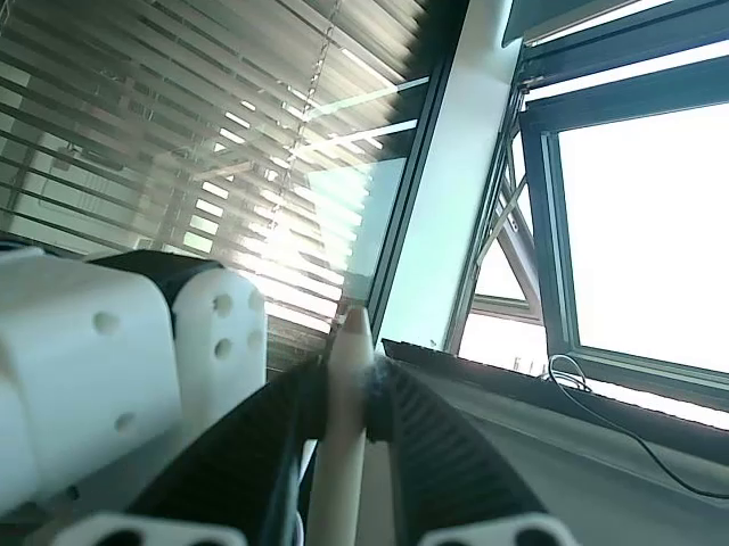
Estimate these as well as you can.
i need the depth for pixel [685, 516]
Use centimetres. around 40 cm
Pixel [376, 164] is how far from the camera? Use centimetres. around 85 cm
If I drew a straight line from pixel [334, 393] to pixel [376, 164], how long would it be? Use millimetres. around 756 mm
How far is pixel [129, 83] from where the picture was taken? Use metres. around 0.67 m
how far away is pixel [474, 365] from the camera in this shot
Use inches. around 21 in
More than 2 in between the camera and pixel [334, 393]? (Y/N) Y
